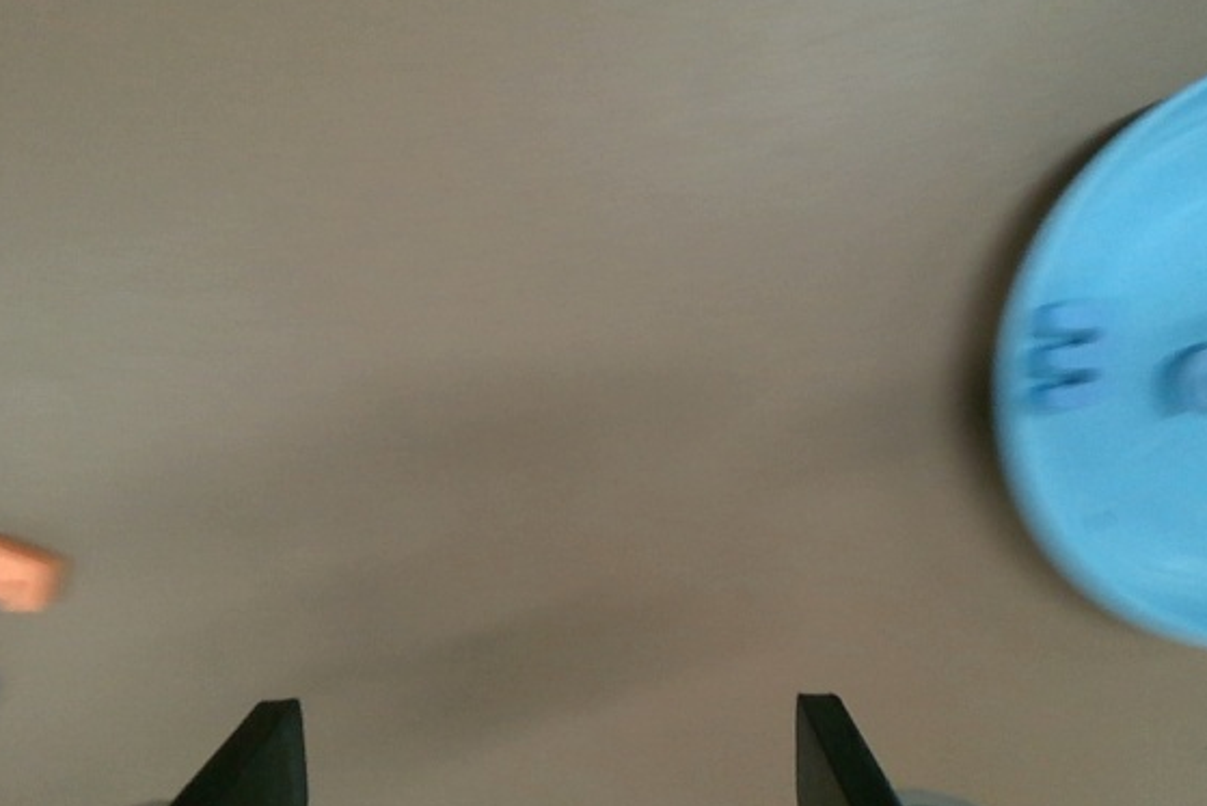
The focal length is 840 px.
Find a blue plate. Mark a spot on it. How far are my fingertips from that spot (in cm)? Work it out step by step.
Where the fingertips would meet: at (550, 712), depth ≈ 16.4 cm
Blue plate: at (1145, 338), depth ≈ 28.6 cm
Forward = object depth - fingertip depth = 28.6 - 16.4 = 12.2 cm
Right of the fingertips ≈ 19.7 cm
Down from the fingertips ≈ -8.4 cm
Total distance = sqrt(forward^2 + right^2 + down^2) = sqrt(12.2^2 + 19.7^2 + (-8.4)^2) = 24.6 cm
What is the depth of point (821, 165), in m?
0.28
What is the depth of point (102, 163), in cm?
28.2
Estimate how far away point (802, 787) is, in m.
0.15
